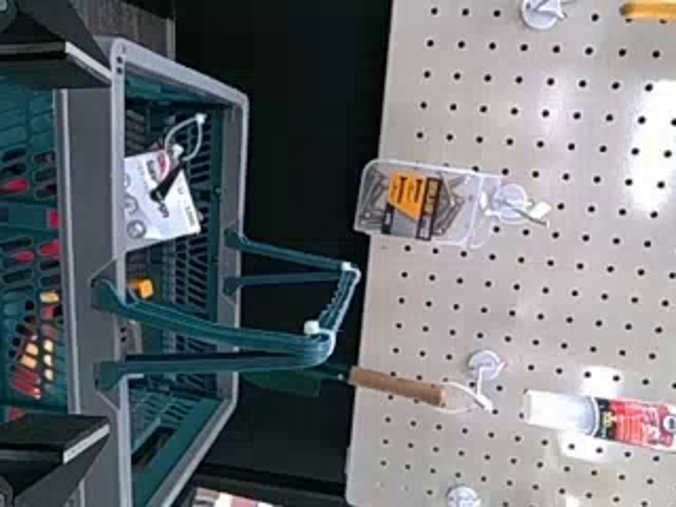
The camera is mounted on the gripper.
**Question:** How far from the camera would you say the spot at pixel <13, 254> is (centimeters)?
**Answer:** 25.5 cm

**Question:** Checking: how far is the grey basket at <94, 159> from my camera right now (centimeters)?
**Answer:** 22.4 cm

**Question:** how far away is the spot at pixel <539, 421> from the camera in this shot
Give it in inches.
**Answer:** 16.1 in

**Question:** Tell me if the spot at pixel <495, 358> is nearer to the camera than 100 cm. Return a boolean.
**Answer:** true

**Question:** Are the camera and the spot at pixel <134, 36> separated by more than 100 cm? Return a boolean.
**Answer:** false

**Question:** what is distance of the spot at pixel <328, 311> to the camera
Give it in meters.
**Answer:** 0.285 m

